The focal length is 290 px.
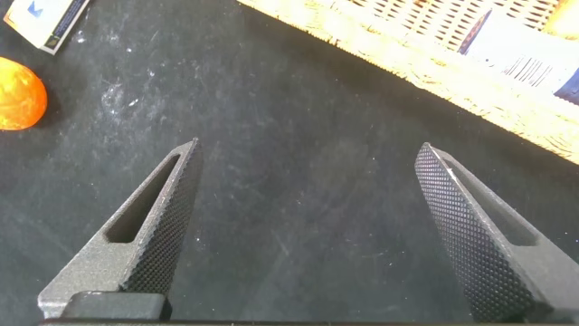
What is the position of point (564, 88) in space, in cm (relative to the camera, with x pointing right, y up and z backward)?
(18.1, 5.1, -19.0)

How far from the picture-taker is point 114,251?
0.250 ft

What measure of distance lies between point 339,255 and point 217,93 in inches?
7.63

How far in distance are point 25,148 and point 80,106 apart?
8.3 cm

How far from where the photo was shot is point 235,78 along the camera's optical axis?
0.290 meters

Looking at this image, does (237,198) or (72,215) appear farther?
(72,215)

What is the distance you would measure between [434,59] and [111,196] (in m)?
0.323

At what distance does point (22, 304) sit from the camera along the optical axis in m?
0.319

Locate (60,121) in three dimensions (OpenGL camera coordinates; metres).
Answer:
(-0.253, 0.049, -0.324)

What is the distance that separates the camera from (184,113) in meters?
0.298

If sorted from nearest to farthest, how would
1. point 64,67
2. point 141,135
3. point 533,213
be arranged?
point 533,213
point 141,135
point 64,67

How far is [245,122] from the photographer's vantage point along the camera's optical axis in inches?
11.24

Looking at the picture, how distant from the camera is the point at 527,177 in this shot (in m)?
0.238

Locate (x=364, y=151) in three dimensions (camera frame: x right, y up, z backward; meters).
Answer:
(0.069, 0.013, -0.263)

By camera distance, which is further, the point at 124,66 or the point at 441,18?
the point at 124,66

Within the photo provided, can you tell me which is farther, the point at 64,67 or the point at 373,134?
the point at 64,67

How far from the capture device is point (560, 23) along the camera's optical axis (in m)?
0.213

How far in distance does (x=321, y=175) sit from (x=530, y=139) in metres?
0.171

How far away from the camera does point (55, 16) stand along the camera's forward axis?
315 millimetres

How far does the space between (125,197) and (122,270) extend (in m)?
0.266

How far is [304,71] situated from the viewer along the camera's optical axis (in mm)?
277

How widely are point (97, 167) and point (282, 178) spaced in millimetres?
203

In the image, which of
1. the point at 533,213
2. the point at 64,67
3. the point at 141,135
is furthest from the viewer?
the point at 64,67
